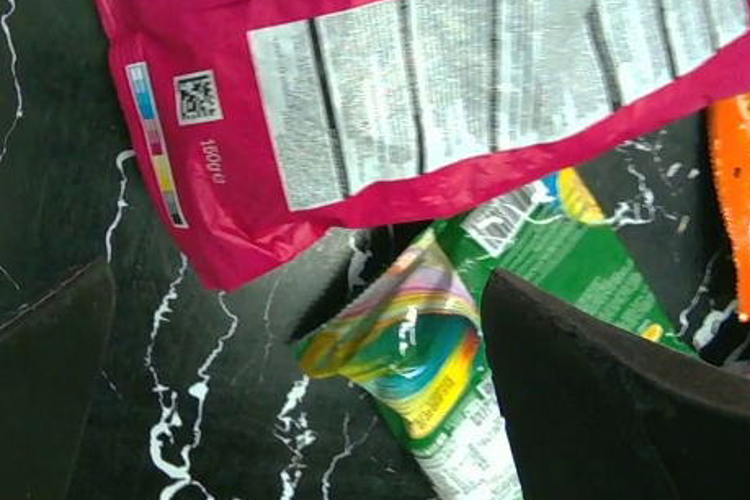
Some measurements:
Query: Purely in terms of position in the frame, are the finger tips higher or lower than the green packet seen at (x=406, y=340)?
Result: The finger tips are higher in the frame.
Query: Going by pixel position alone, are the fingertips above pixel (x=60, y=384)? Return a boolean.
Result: True.
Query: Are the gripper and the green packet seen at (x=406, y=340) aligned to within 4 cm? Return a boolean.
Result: false
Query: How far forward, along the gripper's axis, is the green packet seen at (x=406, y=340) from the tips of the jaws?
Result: Around 3.1 cm forward.
